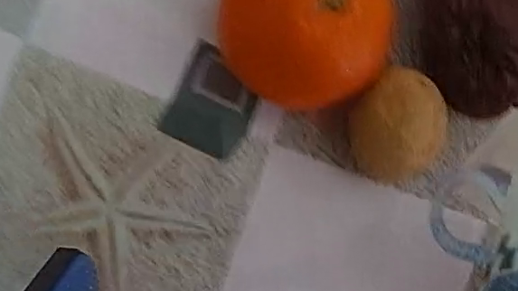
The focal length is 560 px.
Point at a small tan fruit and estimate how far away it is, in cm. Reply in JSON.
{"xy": [400, 120], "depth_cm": 12.3}
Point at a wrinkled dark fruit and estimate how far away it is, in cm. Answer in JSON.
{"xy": [490, 51], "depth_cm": 12.6}
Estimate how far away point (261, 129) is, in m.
0.136
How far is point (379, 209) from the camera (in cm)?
14.3
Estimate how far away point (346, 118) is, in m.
0.142
